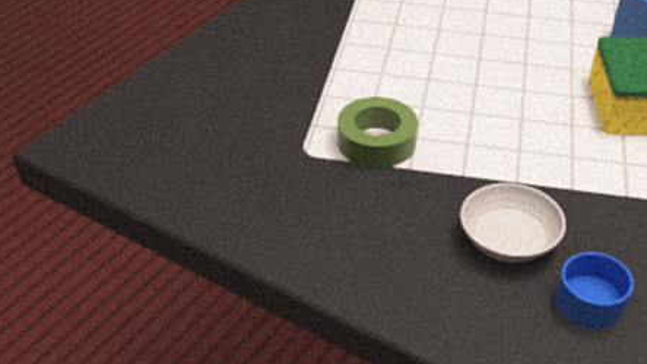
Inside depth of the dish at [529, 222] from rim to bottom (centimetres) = 1.4
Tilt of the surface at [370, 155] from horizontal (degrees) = 90
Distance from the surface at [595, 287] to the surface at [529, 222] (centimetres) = 6.1
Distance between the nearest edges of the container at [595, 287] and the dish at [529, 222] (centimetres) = 1.4
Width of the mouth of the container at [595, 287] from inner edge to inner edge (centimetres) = 3.7
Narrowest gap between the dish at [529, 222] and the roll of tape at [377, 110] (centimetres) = 6.4
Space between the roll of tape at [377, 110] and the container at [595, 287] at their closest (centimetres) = 14.2
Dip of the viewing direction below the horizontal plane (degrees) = 41
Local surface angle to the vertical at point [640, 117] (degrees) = 0
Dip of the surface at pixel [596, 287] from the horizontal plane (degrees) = 1
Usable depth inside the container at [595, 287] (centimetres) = 1.9
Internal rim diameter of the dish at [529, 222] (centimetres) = 6.1
